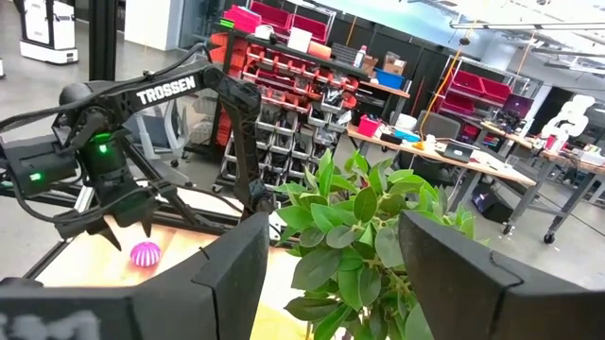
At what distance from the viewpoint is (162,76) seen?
0.481 meters

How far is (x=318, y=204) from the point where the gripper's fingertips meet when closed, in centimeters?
13.1

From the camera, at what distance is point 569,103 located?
9.574ft

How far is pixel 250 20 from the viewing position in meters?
2.471

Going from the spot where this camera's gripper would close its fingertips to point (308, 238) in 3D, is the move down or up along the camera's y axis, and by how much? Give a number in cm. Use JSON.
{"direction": "down", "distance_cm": 3.4}

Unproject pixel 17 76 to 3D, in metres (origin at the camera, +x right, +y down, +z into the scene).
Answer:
(-3.089, -1.023, 3.279)

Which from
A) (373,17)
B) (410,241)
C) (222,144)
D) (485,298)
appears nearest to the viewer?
(485,298)

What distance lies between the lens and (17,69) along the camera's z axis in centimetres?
345.8

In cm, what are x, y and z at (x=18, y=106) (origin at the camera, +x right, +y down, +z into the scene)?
(-257.1, -59.0, 273.6)

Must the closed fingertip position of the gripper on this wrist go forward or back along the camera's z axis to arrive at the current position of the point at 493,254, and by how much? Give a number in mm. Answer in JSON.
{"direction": "back", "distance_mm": 38}

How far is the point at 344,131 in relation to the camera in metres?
2.376

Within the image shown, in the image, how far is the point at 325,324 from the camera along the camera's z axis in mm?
261

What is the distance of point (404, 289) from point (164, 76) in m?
0.461

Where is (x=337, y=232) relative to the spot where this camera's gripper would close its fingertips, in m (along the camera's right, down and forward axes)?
(0.015, 0.028, 0.123)

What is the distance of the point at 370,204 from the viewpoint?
0.247m

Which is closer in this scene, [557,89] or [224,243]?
[224,243]

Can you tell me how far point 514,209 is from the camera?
127.28 inches

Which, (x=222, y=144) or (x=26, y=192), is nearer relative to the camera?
(x=26, y=192)

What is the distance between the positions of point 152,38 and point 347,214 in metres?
5.711

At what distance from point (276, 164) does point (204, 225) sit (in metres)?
1.697

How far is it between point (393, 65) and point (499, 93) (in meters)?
1.712

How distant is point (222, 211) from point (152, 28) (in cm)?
514.2

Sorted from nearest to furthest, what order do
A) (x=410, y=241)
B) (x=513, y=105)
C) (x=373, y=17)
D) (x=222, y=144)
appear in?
(x=410, y=241)
(x=222, y=144)
(x=513, y=105)
(x=373, y=17)

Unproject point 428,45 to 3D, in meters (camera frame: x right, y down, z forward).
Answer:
(1.900, -1.913, 4.624)

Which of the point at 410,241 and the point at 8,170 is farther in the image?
the point at 8,170

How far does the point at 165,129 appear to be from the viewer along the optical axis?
6.945 feet

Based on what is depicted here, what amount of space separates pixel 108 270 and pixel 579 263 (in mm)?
4067
